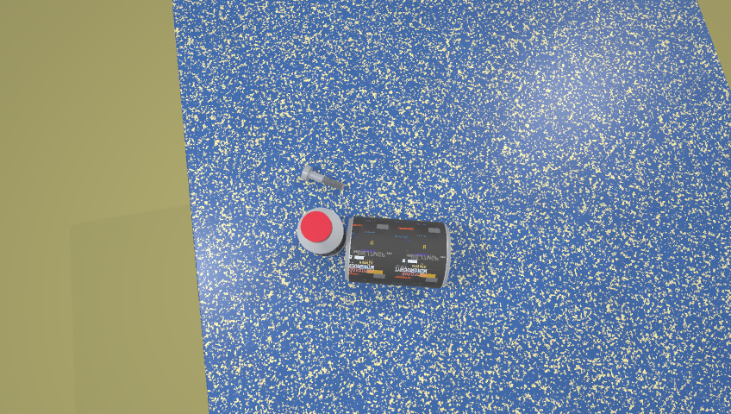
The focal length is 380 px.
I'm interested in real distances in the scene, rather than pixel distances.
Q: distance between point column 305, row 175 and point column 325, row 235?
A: approx. 12.5 cm
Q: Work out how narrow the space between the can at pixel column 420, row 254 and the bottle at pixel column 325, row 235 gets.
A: approx. 0.4 cm
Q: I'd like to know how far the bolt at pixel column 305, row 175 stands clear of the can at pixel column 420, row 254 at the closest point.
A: approx. 4.4 cm
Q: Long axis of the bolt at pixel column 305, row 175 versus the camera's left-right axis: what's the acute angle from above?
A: approx. 22°
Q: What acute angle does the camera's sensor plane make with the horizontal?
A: approx. 10°
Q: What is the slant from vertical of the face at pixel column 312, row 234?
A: approx. 90°
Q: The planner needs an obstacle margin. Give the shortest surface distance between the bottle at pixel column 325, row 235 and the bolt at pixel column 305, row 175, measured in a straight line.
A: approx. 3.5 cm
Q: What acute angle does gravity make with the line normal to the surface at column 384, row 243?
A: approx. 8°
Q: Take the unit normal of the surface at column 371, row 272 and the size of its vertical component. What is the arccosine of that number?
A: approx. 45°
